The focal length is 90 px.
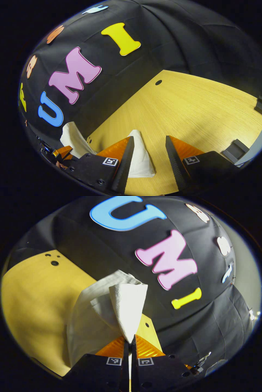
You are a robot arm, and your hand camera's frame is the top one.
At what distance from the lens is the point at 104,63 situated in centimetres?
54.2

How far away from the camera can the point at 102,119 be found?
719 mm

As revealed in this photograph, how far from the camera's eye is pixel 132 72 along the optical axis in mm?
606

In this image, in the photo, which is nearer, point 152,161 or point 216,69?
point 152,161

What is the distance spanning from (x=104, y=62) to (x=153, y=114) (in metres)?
0.49

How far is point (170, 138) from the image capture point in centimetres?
11.4

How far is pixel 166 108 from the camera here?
0.34 m

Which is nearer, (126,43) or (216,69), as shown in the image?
(216,69)

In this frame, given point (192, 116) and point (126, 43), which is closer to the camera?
point (192, 116)

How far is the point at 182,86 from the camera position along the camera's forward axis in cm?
35.4

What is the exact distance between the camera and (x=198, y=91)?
0.26 m

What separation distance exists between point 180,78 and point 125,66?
374 mm

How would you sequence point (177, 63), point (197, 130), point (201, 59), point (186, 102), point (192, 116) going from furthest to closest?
point (177, 63) → point (201, 59) → point (186, 102) → point (192, 116) → point (197, 130)

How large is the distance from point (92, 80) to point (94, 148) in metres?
0.59

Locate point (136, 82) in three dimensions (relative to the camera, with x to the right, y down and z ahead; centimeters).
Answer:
(3.6, -12.9, 65.0)

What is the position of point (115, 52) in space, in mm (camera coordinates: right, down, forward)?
(-119, -351, 521)

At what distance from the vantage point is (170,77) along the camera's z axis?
489 millimetres

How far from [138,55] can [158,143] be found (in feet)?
2.00

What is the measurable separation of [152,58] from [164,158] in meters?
0.68

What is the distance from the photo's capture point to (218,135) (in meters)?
0.11

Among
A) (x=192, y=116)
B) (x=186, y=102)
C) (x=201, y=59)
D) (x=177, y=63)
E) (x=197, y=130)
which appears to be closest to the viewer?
(x=197, y=130)

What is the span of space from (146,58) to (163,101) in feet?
1.33

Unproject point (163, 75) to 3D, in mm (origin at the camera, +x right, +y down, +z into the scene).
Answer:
(225, -188, 575)
